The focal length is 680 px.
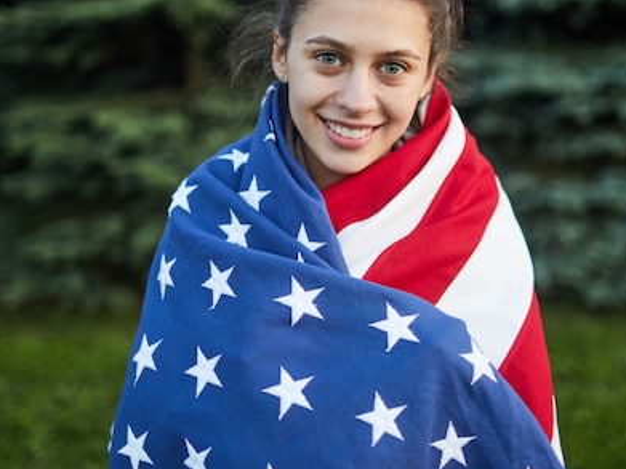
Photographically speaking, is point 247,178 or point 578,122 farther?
point 578,122

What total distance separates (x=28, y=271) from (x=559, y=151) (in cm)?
446

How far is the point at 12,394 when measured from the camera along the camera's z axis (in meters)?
4.45

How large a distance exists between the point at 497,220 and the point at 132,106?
4.26m

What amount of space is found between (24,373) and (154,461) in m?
3.31

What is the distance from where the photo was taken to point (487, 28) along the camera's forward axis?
604 cm

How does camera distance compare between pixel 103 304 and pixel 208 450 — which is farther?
pixel 103 304

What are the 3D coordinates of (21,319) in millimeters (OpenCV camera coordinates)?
(-2362, 686, 5682)

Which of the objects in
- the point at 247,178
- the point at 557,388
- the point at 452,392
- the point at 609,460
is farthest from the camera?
the point at 557,388

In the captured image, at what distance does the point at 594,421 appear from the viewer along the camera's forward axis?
154 inches

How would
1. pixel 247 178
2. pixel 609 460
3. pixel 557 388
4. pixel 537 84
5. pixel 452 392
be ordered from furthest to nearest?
pixel 537 84
pixel 557 388
pixel 609 460
pixel 247 178
pixel 452 392

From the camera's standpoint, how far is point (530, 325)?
6.05 ft

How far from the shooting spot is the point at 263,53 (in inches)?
96.1

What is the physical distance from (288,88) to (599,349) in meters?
3.79

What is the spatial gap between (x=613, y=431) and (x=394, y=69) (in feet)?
9.57

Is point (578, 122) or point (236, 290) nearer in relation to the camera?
point (236, 290)

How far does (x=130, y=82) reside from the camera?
19.9ft

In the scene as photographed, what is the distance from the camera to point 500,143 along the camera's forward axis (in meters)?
6.03

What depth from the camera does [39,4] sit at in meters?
5.57

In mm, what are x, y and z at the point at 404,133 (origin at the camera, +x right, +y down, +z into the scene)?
(277, -305, 2047)

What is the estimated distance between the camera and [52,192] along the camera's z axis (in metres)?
5.78

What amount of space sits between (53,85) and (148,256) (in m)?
1.87

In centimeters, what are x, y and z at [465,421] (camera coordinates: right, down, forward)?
(37, 45, 165)
